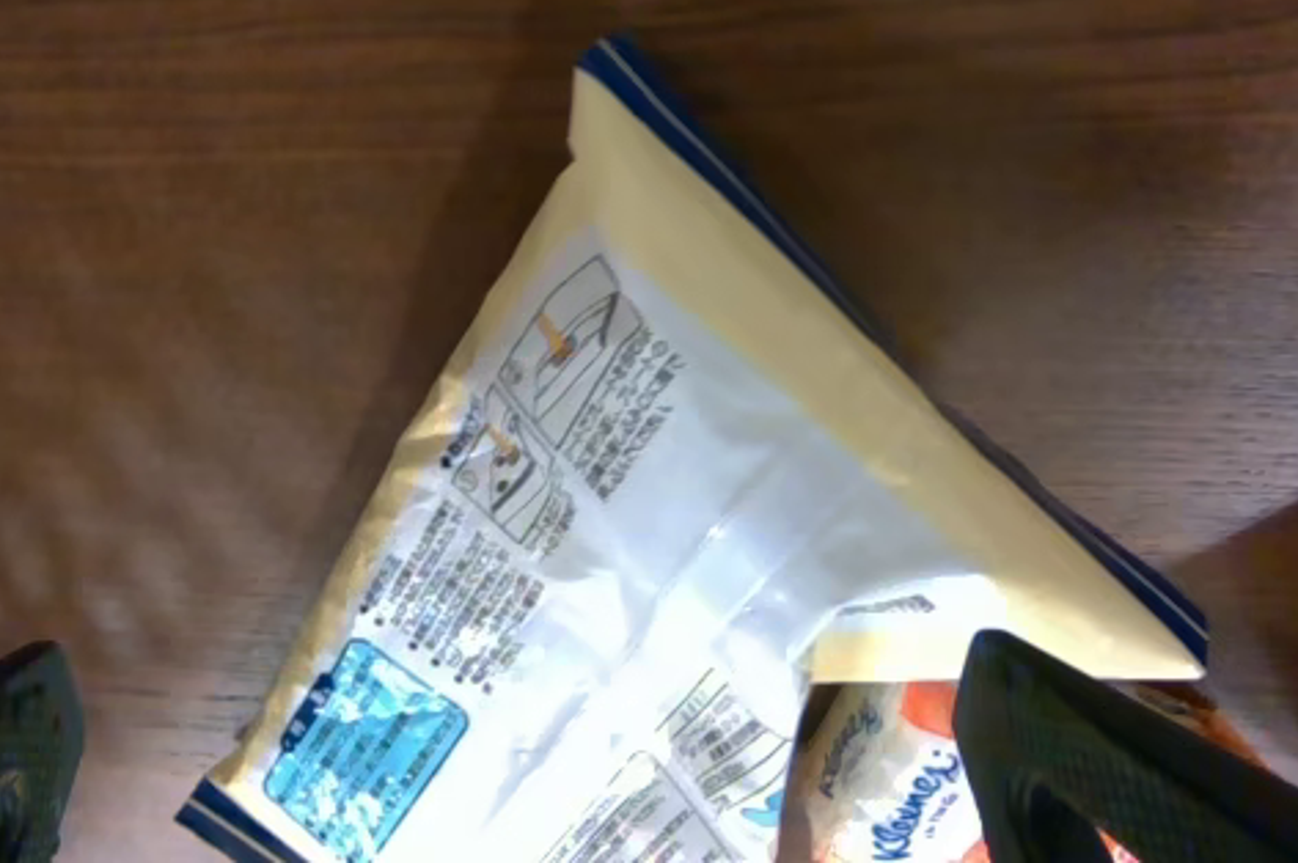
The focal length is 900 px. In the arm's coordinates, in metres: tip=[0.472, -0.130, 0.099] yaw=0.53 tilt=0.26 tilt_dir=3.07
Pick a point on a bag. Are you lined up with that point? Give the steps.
Bag: pixel (691, 520)
Spot straight below the gripper: (593, 468)
Gap right in the picture ≈ 0.017 m
Gap up in the picture ≈ -0.003 m
Picture right, in the arm's axes = (cos(yaw), sin(yaw)) = (cos(0.53), sin(0.53)) = (0.863, 0.506)
Picture up, in the arm's axes = (-sin(yaw), cos(yaw)) = (-0.506, 0.863)
Move = gap right × picture right + gap up × picture up = 0.017 × (0.863, 0.506) + (-0.003) × (-0.506, 0.863) = (0.016, 0.006) m
New position = tip + move = (0.472, -0.130) + (0.016, 0.006) = (0.488, -0.124) m
Distance to move = √(0.016² + 0.006²) = 0.017 m
Lined up (within 0.02 m)? 0.017 < 0.02, so yes
